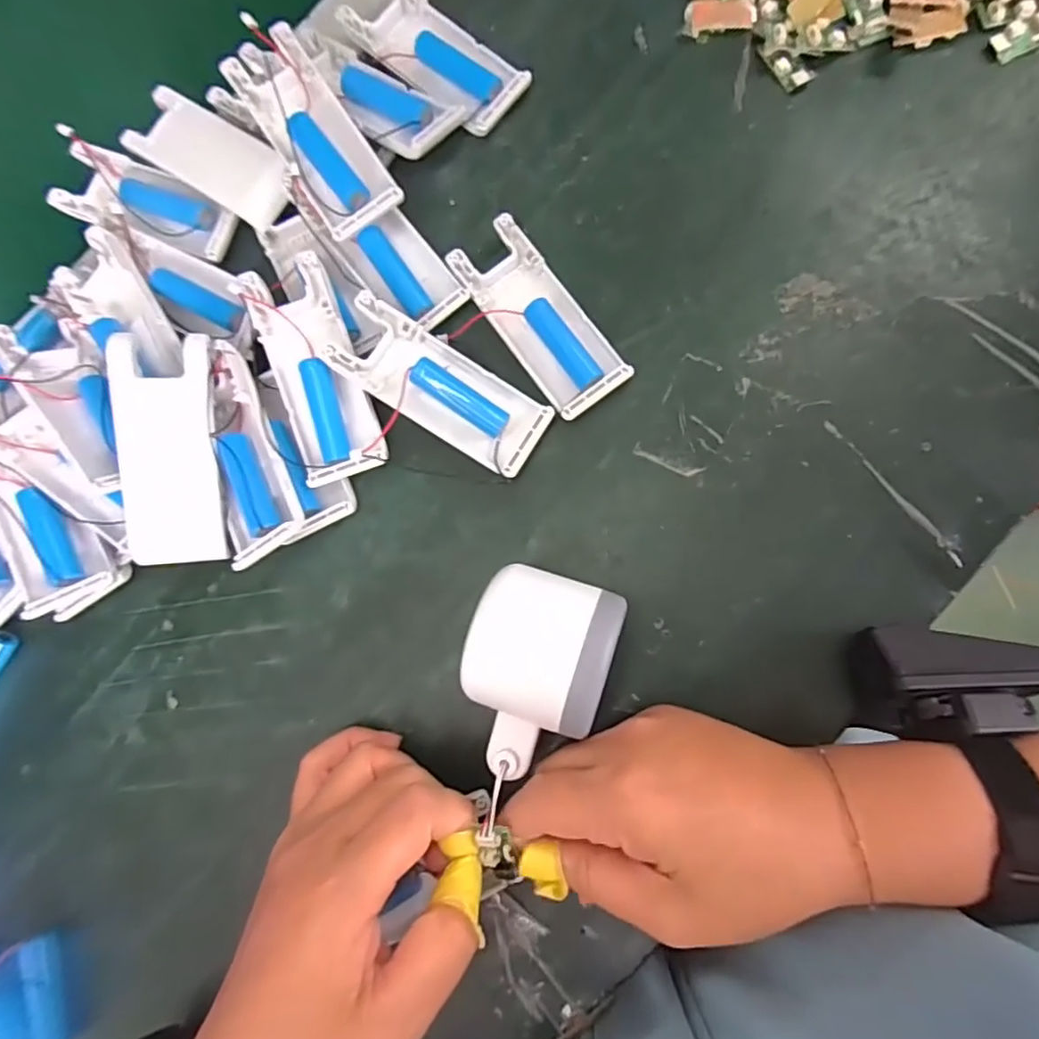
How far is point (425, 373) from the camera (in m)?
0.28
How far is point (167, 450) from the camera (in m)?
0.26
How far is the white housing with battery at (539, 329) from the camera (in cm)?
29.4
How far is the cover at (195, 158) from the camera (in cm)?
31.9
